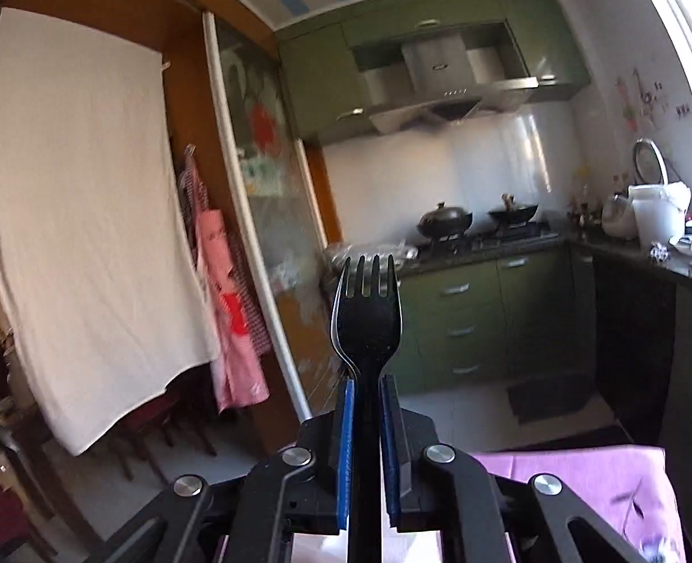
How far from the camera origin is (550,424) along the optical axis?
1294mm

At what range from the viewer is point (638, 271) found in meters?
0.82

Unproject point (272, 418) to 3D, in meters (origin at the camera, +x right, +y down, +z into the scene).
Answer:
(-0.323, 0.590, 1.407)

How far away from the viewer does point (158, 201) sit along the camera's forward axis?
120.5 cm

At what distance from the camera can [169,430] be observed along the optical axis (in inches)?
83.37

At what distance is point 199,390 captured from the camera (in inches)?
81.46

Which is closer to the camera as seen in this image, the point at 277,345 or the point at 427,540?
the point at 427,540

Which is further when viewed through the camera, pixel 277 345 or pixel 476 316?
pixel 476 316

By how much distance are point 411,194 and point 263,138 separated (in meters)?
1.01

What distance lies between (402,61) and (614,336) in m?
1.99

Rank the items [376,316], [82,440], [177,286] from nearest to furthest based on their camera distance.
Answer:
[376,316] → [82,440] → [177,286]

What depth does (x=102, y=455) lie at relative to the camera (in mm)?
1896

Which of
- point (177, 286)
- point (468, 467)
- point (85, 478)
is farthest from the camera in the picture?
point (85, 478)

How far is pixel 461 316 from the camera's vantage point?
1677 millimetres

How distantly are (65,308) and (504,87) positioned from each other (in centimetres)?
204.6

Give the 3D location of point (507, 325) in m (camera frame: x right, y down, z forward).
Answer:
(0.816, 0.213, 1.622)

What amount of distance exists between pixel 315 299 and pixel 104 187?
112.5cm

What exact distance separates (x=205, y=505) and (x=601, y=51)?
224.2 centimetres

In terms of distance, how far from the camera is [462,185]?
80.04 inches

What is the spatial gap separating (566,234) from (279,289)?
1.42 m

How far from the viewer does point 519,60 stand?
1.48 meters

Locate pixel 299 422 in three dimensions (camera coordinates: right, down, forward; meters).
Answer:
(-0.199, 0.585, 1.360)

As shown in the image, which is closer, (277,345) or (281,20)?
(277,345)
